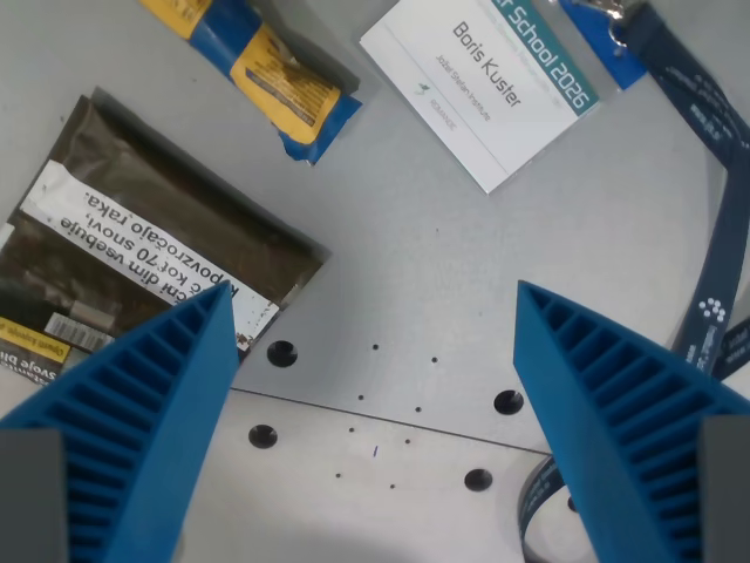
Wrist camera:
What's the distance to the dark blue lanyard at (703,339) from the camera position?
15.7 inches.
